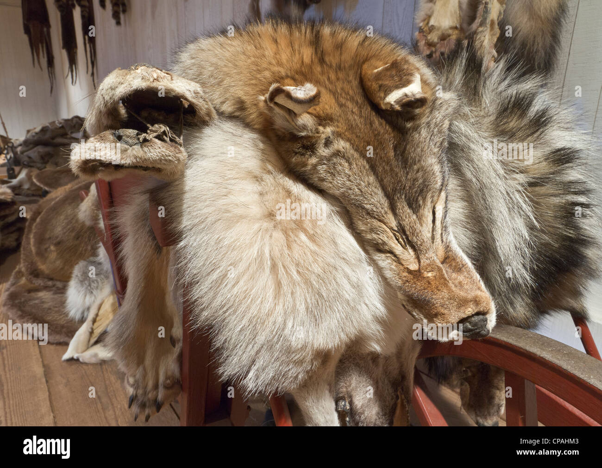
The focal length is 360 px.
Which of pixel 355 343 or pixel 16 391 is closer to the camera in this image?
pixel 355 343

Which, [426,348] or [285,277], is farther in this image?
[426,348]

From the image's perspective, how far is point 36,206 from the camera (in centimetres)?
194

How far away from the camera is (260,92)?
60 centimetres

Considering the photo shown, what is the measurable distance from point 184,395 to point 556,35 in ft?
4.48

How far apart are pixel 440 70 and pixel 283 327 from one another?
2.43ft

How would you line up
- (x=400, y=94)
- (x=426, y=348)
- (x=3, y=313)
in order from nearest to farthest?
(x=400, y=94) < (x=426, y=348) < (x=3, y=313)

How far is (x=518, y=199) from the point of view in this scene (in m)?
0.79

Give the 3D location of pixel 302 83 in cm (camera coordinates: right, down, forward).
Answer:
(0, -24, 58)

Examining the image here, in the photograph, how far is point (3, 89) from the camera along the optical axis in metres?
3.47

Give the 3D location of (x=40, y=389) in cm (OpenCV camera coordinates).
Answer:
(-94, 56, 130)

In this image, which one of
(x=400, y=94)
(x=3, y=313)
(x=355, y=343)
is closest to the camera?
(x=400, y=94)

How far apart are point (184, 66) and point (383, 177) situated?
16.4 inches

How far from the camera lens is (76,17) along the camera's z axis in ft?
11.5

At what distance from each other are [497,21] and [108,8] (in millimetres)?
3173

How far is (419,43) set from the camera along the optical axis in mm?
1093

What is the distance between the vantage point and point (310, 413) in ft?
2.34

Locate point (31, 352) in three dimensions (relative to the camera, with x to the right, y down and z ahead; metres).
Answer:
(-1.13, 0.50, 1.52)

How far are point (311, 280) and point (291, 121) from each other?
25cm

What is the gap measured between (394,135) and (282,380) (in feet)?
1.49

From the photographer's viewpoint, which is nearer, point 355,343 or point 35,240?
point 355,343

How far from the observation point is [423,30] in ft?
3.59

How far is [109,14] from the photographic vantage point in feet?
9.83
